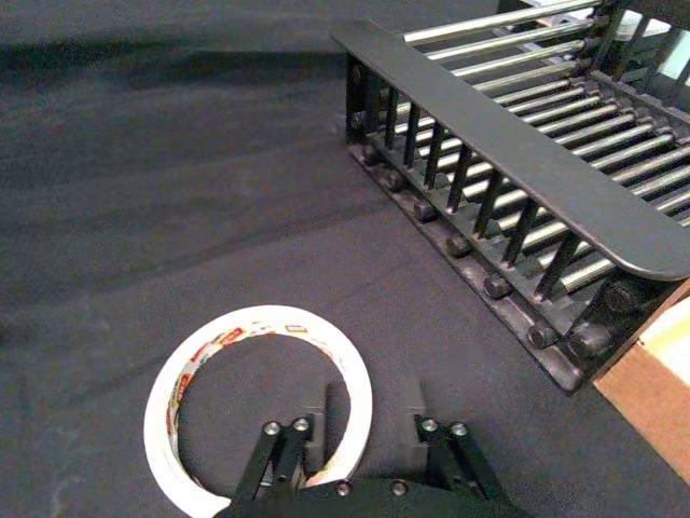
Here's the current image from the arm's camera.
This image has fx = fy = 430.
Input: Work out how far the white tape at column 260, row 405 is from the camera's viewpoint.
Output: 7.3 in.
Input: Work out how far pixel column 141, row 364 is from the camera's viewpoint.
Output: 7.8 in.
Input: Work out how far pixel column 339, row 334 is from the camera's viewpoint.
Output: 7.7 in.
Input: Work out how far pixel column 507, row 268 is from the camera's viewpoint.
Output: 8.2 in.
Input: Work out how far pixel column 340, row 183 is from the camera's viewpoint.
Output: 11.4 in.
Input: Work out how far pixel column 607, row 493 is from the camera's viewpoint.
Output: 6.3 in.
